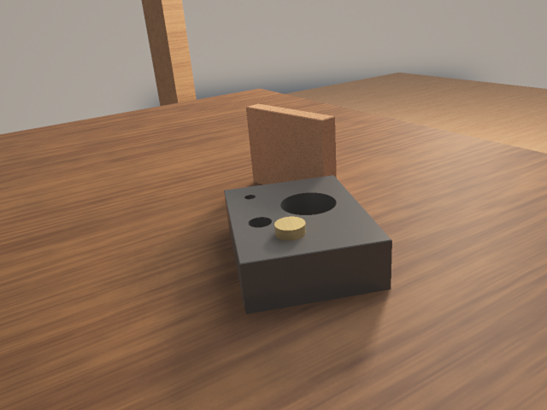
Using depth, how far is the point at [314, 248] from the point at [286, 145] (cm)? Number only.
17

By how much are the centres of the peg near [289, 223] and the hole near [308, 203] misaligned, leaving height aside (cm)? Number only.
5

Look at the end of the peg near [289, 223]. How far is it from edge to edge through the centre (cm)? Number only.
2

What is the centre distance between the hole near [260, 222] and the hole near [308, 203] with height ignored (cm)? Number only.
4

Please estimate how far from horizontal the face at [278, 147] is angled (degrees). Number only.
90

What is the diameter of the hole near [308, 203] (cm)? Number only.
4

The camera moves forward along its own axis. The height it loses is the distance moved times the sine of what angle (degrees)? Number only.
24

